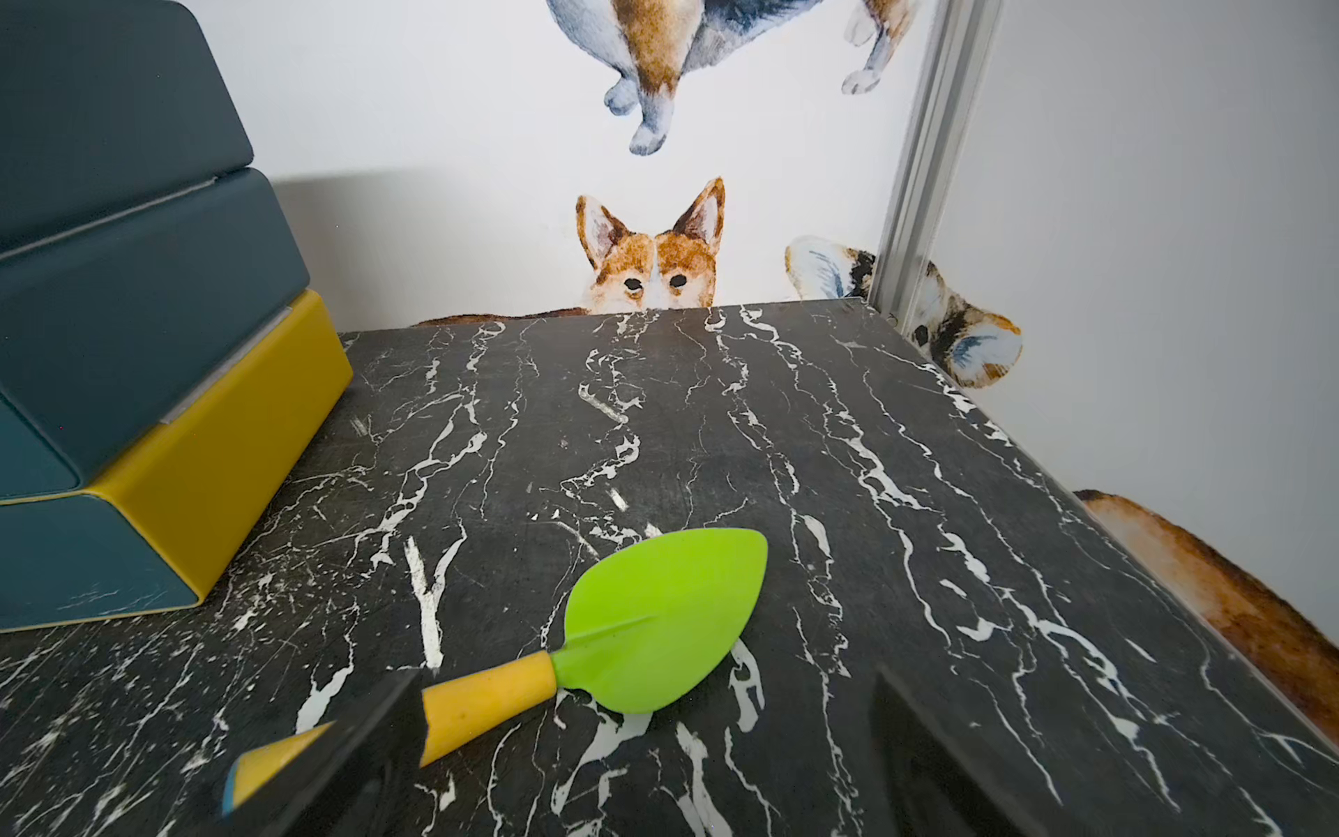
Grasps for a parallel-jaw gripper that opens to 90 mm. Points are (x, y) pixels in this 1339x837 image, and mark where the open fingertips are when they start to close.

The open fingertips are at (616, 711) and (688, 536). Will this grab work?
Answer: No

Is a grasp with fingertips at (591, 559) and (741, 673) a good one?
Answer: Yes

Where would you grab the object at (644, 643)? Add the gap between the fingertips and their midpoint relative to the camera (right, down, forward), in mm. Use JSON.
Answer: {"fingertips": [[566, 585], [731, 693]], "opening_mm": 90, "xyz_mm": [-4, 88, 211]}

